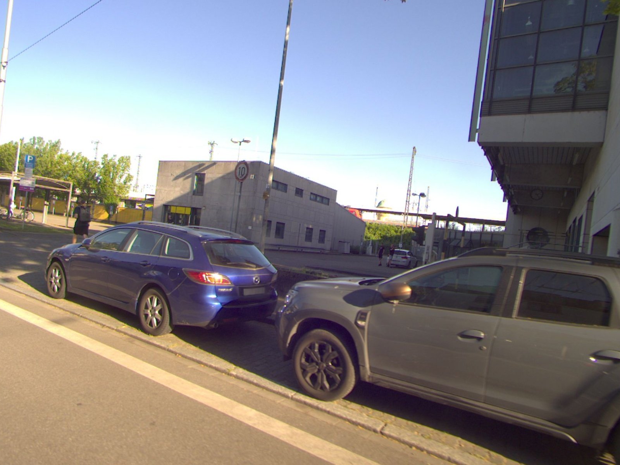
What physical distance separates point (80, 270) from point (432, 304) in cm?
553

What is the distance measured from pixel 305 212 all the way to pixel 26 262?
27445 millimetres

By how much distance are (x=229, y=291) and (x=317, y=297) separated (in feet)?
5.37

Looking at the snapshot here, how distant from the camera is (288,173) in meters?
33.5

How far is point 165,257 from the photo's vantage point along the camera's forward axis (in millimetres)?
5278

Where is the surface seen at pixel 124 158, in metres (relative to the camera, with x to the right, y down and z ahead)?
(-21.63, -8.28, 44.83)

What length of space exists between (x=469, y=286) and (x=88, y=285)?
564 cm

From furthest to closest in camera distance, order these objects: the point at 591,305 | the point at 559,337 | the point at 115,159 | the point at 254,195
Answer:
the point at 115,159 > the point at 254,195 > the point at 591,305 > the point at 559,337

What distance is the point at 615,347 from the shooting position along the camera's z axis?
272cm

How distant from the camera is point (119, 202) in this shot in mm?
46073

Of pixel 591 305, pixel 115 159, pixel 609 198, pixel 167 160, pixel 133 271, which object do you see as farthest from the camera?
pixel 115 159

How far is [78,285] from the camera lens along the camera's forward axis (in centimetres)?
626

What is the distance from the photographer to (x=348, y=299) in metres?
3.72

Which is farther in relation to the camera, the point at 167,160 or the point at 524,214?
the point at 167,160

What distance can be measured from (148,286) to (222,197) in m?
27.2

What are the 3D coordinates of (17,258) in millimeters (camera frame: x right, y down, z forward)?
(-8047, 683, 10451)

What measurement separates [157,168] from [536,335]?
3777 centimetres

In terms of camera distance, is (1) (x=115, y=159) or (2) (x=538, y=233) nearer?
(2) (x=538, y=233)

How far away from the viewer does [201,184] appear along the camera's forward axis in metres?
40.7

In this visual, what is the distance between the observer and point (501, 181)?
832 inches

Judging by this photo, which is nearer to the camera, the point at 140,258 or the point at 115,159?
the point at 140,258

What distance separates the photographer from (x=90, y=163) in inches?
1850

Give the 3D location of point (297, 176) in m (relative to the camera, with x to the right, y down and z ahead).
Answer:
(-1.11, -4.90, 34.72)
